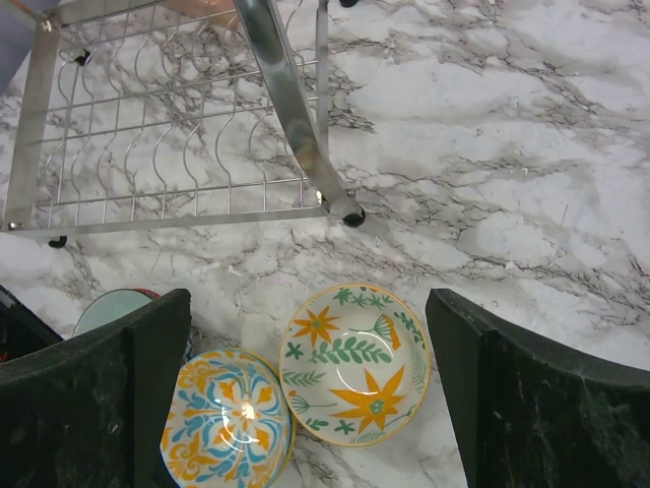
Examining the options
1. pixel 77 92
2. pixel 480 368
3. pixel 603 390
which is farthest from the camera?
pixel 77 92

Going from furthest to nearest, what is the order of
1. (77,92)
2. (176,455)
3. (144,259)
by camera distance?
(77,92) > (144,259) > (176,455)

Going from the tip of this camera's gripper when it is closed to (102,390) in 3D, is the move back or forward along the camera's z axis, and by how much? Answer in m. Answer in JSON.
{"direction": "back", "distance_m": 0.061}

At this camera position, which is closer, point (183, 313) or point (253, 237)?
point (183, 313)

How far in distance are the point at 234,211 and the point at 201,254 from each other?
60mm

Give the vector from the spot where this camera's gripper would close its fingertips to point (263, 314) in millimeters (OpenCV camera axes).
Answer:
(-58, 52, 261)

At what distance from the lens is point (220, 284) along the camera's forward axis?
0.430 metres

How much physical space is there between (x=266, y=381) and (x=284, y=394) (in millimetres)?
53

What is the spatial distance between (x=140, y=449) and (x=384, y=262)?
0.303 m

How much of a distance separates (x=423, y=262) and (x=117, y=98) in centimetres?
44.9

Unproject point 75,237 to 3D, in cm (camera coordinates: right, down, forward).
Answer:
(-31.5, -1.1, 49.7)

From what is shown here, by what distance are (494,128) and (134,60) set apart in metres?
0.466

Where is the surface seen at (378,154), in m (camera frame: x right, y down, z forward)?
(0.053, -0.095, 0.414)

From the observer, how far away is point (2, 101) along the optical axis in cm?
58.7

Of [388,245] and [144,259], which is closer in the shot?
[388,245]

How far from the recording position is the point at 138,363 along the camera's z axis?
0.346 feet

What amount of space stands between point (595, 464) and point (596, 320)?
326mm

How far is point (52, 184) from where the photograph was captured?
52.5 cm

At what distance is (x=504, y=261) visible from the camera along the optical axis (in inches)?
14.17

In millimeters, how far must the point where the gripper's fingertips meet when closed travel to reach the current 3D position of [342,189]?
186

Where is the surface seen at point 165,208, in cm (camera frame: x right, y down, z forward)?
(-19.1, -4.3, 47.0)

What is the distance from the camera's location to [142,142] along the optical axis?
0.499m

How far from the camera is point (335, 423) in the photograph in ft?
1.030

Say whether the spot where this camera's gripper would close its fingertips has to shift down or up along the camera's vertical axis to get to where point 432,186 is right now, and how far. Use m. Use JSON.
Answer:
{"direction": "up", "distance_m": 0.076}

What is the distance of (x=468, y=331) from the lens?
10.8 centimetres

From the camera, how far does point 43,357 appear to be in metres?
0.084

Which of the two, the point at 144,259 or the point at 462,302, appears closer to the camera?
the point at 462,302
